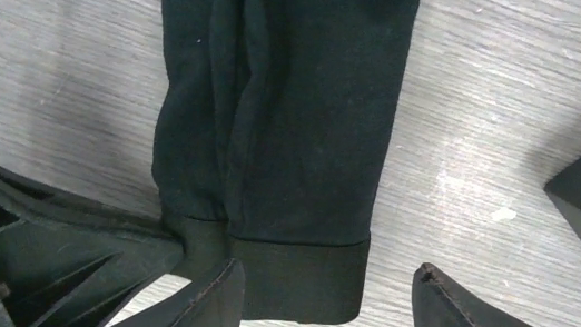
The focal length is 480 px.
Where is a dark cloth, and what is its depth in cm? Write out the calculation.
Location: (288, 13)
Edge pixels: (158, 120), (390, 134)
Apparent size = √((390 − 158)² + (134 − 120)²) = 232 px
Physical size ≈ 9.7 cm
Distance = focal length × physical size ÷ apparent size = 480 × 9.7 ÷ 232 = 20.1 cm
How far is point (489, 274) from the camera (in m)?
0.248
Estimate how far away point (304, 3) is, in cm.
19.4
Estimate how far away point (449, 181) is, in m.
0.232
